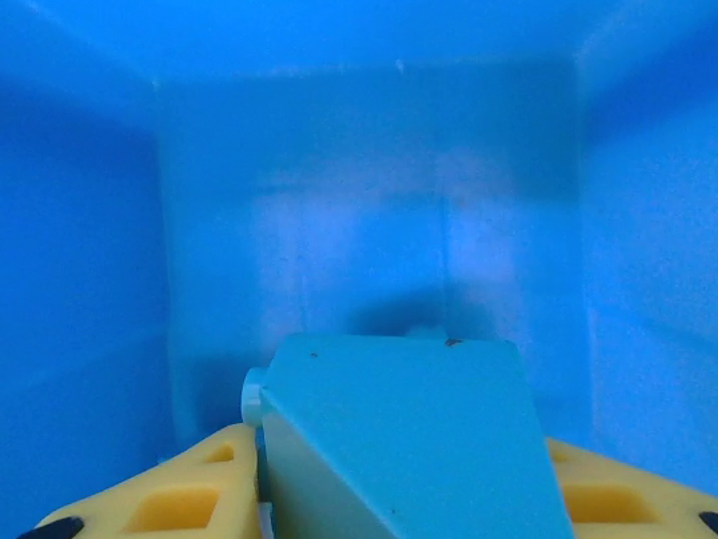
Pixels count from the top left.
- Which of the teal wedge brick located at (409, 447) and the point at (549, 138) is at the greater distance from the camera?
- the point at (549, 138)
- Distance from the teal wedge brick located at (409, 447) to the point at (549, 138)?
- 4.0 inches
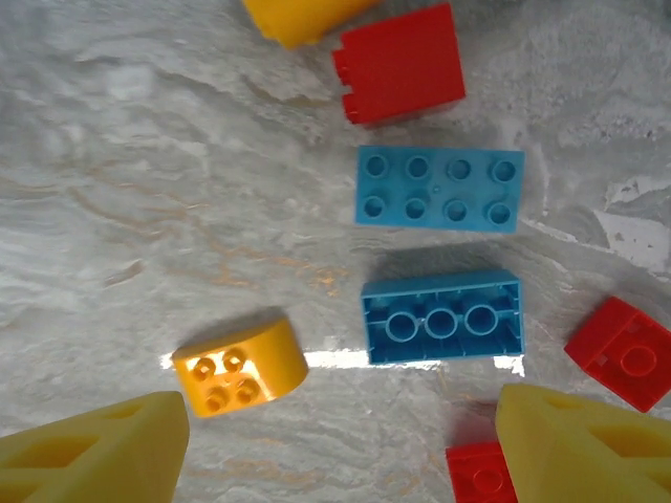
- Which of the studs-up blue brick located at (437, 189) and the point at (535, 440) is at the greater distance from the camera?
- the studs-up blue brick located at (437, 189)
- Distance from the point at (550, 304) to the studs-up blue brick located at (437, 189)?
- 3.0 inches
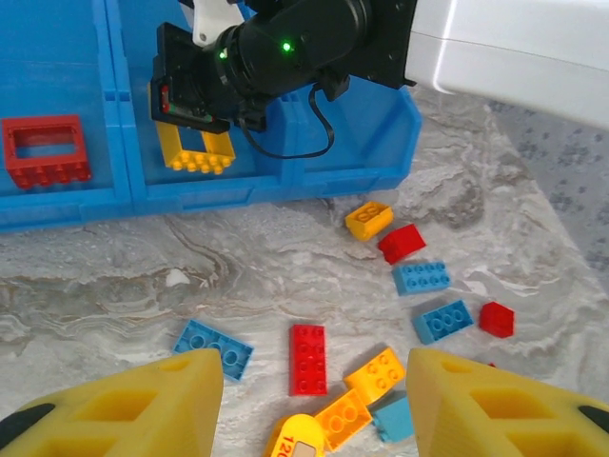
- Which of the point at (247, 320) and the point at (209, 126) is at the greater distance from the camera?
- the point at (247, 320)
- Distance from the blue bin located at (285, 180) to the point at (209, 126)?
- 3.8 inches
